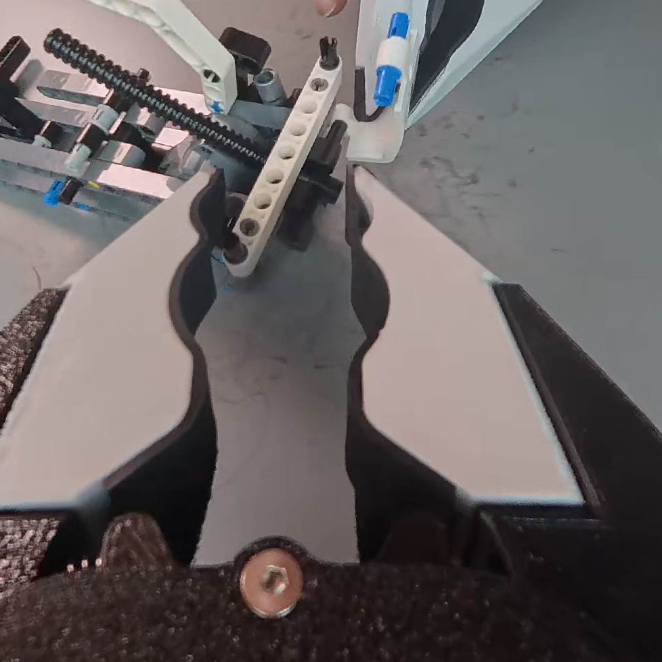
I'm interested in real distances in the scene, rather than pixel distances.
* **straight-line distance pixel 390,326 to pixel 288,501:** 105 mm.
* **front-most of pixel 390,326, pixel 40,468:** Pixel 40,468.
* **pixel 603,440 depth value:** 76 mm.
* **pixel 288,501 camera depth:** 178 mm.
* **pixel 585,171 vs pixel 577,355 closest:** Pixel 577,355.
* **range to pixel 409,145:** 209 mm.
